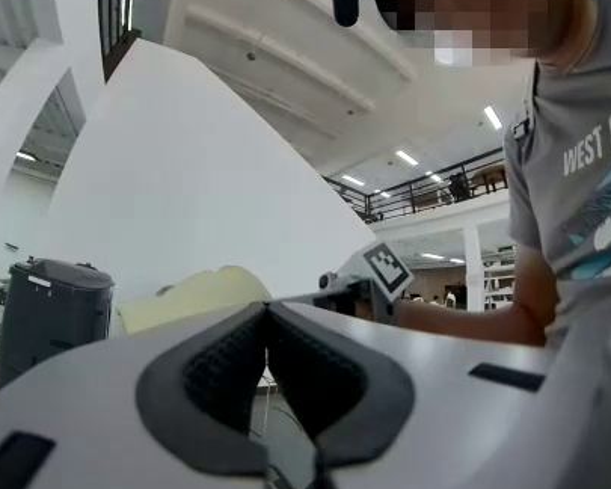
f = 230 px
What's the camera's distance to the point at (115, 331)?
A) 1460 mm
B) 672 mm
A) 1460 mm
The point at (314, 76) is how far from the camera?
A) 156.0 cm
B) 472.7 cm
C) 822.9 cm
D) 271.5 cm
B) 472.7 cm
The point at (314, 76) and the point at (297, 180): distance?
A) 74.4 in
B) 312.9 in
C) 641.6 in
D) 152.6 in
D) 152.6 in
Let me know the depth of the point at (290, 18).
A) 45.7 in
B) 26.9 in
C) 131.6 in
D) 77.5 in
C) 131.6 in
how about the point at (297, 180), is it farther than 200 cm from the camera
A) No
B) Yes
B) Yes
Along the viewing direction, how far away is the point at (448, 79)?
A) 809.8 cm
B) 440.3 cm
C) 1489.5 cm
B) 440.3 cm
